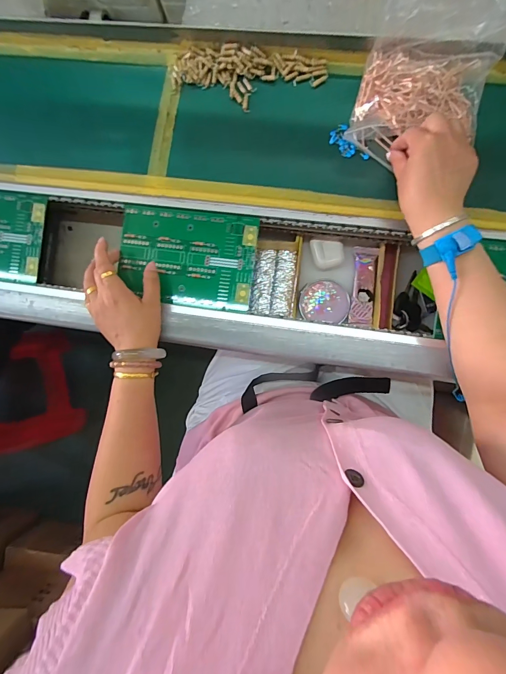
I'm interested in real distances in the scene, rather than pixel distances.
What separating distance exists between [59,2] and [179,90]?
0.898ft

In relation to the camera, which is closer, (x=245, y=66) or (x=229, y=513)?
(x=229, y=513)

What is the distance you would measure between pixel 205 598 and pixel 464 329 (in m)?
0.323

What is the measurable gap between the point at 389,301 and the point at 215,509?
36.7 centimetres

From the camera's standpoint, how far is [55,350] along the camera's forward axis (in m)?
1.125

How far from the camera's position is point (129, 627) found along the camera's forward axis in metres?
0.190

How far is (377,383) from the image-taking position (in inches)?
21.56

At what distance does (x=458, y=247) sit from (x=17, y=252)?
535mm

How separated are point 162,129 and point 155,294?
8.45 inches

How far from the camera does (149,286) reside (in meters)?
0.417

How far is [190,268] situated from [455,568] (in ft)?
1.261

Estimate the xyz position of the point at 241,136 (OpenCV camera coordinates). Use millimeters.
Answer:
(-14, -252, 432)

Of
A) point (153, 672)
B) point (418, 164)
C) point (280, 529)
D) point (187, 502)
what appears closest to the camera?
point (153, 672)

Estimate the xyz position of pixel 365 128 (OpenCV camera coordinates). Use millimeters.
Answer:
(134, -249, 411)

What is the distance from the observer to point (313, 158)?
425mm

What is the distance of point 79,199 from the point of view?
45.9 cm

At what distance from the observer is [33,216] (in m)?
0.460

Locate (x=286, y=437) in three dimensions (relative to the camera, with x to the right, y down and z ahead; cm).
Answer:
(2.8, 8.5, 29.0)

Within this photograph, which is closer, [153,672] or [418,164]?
[153,672]

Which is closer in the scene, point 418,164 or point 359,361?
point 418,164

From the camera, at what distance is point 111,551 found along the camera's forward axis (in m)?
0.228

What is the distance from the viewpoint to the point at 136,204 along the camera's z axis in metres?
0.449

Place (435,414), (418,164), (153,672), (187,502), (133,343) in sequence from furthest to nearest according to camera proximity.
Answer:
(435,414), (133,343), (418,164), (187,502), (153,672)
